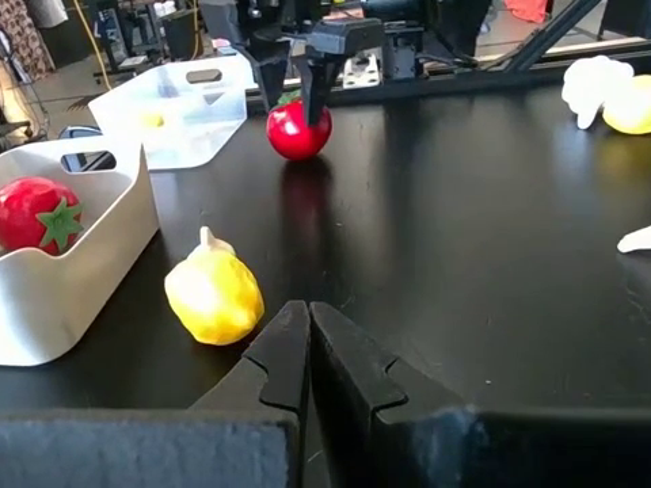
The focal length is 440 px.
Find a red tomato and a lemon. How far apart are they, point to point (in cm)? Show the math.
Red tomato: pixel (34, 209), depth ≈ 33.5 cm
Lemon: pixel (646, 102), depth ≈ 37.7 cm
Gap across the image ≈ 51.5 cm
Depth gap = 37.7 − 33.5 = 4.2 cm
Straight-line distance = √(gap across the image² + depth gap²) = √(51.5² + 4.2²) = 51.7 cm
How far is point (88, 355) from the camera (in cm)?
27.2
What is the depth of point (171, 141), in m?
0.49
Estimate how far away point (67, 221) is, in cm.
35.5
